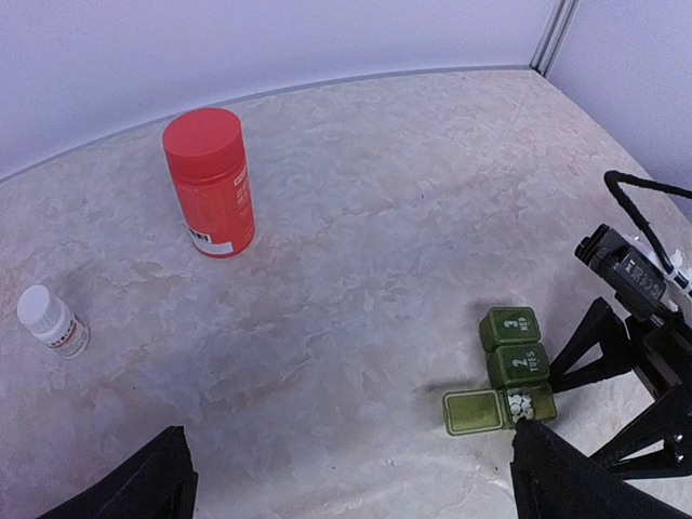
**Question:** Which one is closer to the lens, the box at 519,366 or the small white bottle at 49,321, in this image?
[A] the box
[B] the small white bottle
**Answer:** [B]

**Question:** Report the depth value at the point at 261,29.
[A] 22 cm
[B] 39 cm
**Answer:** [B]

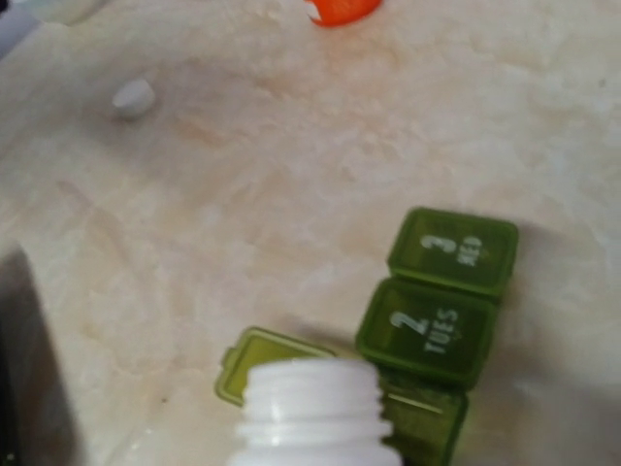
**Question:** Which one is closer to the lens, the uncapped white bottle at 309,413 or the point at 358,88, in this image?
[A] the uncapped white bottle at 309,413
[B] the point at 358,88
**Answer:** [A]

**Question:** Report the depth value at the end lid at 253,355.
[A] 17 cm
[B] 36 cm
[C] 8 cm
**Answer:** [A]

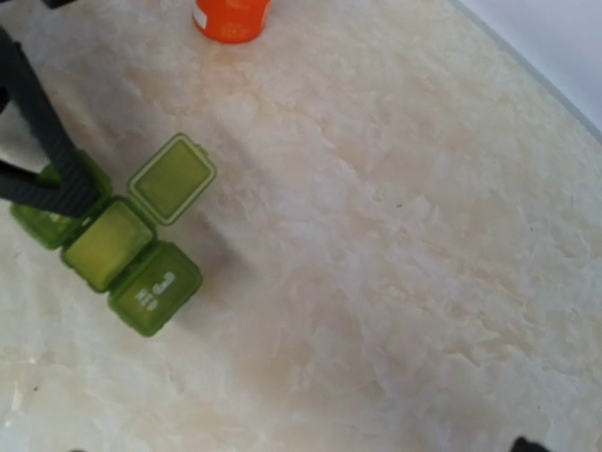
**Question:** Which one is closer to the lens, the point at 198,127 or the pillbox at 113,250, in this image?
[A] the point at 198,127
[B] the pillbox at 113,250
**Answer:** [B]

**Question:** Report the depth value at the point at 234,34.
[A] 17 cm
[B] 9 cm
[C] 5 cm
[D] 31 cm
**Answer:** [D]

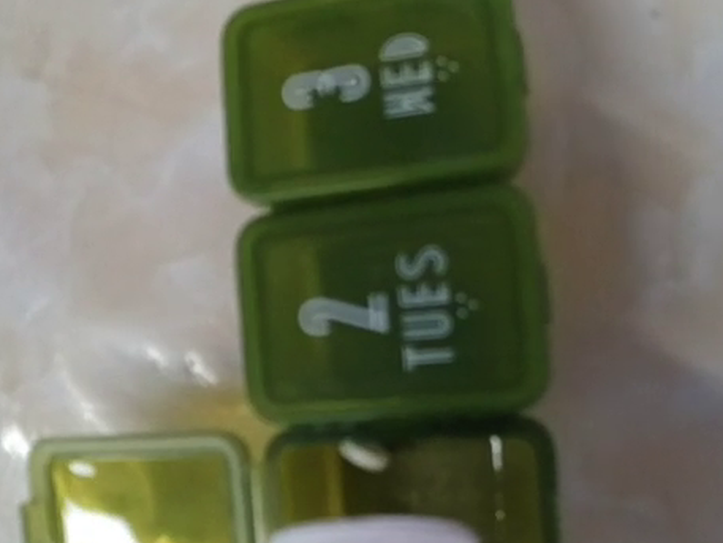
**Question:** Which one is closer to the lens, the point at 416,532 or the point at 86,212, in this image?
[A] the point at 86,212
[B] the point at 416,532
**Answer:** [B]

**Question:** Report the depth value at the point at 459,512.
[A] 10 cm
[B] 6 cm
**Answer:** [A]

